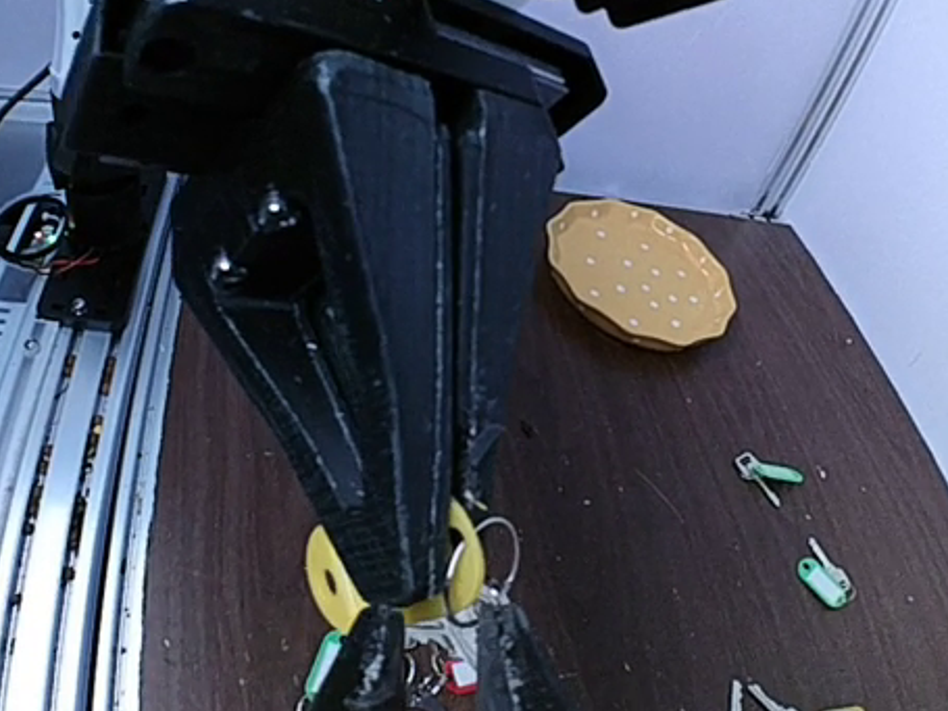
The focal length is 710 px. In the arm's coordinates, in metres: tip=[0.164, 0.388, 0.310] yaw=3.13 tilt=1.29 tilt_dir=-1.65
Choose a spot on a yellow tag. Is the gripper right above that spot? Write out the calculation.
Yellow tag: pixel (326, 564)
Going straight down, the gripper lands: below the image
Error right in the image ≈ -0.016 m
Error up in the image ≈ 0.018 m
Image right, in the arm's axes = (cos(yaw), sin(yaw)) = (cos(3.13), sin(3.13)) = (-1.000, 0.012)
Image up, in the arm's axes = (-sin(yaw), cos(yaw)) = (-0.012, -1.000)
Move = error right × image right + error up × image up = -0.016 × (-1.000, 0.012) + 0.018 × (-0.012, -1.000) = (0.016, -0.018) m
New position = tip + move = (0.164, 0.388) + (0.016, -0.018) = (0.180, 0.370) m
Distance to move = √(0.016² + (-0.018)²) = 0.024 m
Lined up (within 0.02 m)? 0.024 ≥ 0.02, so no
